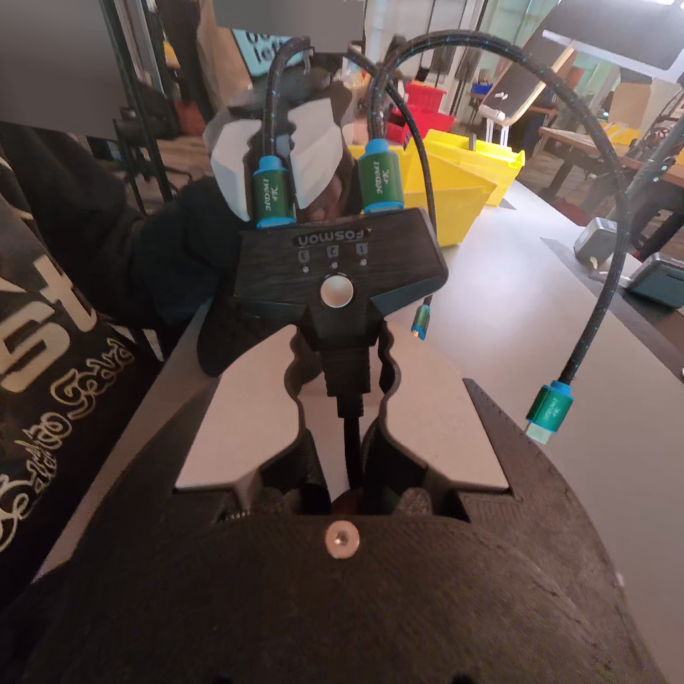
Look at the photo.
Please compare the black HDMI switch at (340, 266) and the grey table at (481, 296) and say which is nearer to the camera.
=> black HDMI switch
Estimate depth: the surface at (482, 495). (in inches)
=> 2.4
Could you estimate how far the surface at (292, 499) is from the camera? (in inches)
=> 7.3
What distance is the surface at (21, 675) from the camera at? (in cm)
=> 12.0
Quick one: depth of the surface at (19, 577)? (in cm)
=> 16.8
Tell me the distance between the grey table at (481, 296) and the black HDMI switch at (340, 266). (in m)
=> 0.350
